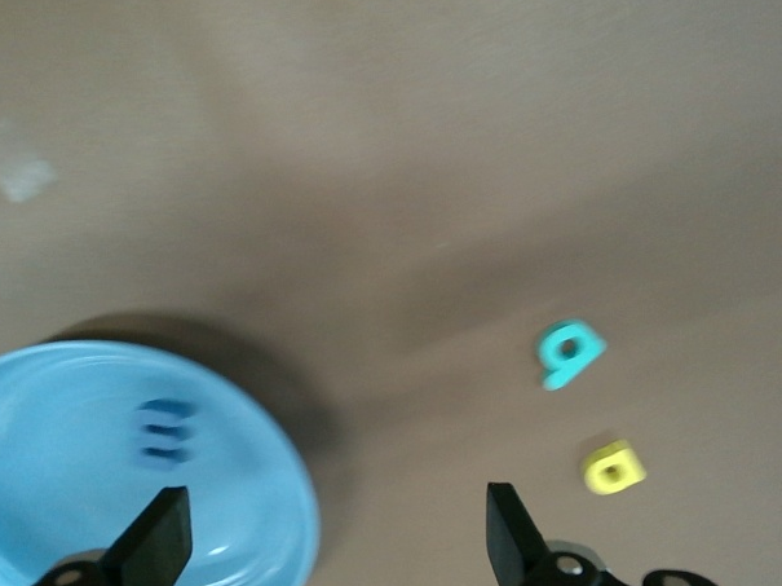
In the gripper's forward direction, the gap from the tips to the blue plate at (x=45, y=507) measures 4.2 inches.
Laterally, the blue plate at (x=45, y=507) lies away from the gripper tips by 6.8 inches to the left.
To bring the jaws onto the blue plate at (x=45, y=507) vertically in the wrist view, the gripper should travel 2.4 inches down.
